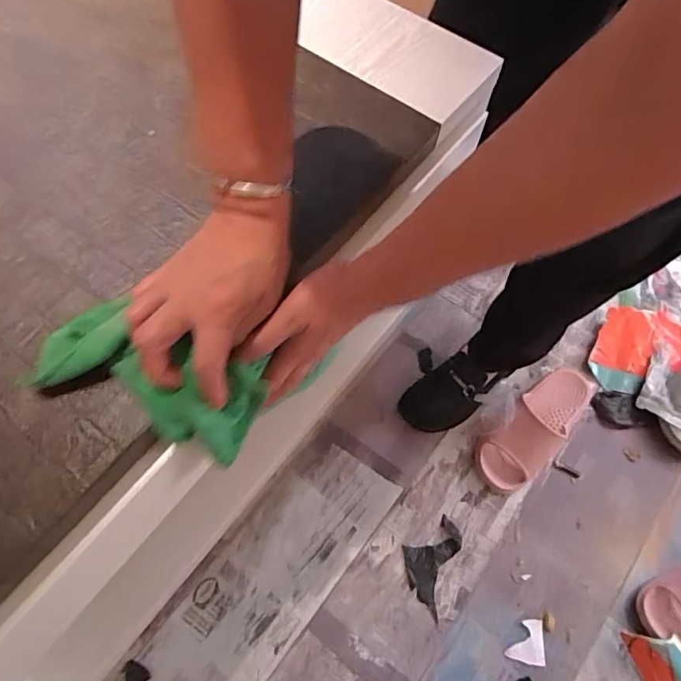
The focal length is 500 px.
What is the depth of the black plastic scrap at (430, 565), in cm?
75.8
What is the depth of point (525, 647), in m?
0.711
